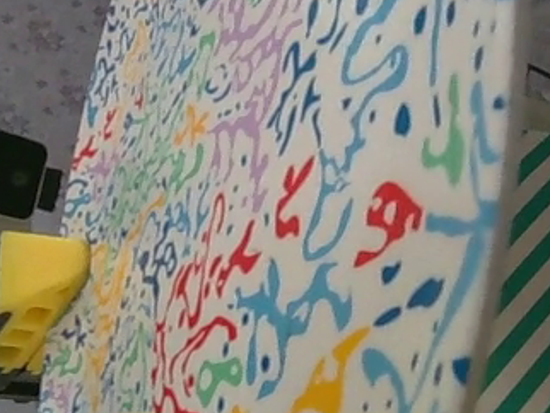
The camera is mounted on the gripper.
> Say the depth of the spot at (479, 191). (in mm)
61 mm
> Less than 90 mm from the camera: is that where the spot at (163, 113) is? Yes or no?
no
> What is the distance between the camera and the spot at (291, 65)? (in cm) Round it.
11 cm
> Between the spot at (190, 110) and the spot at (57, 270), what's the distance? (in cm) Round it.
12 cm
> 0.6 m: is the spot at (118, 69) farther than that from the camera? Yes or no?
no
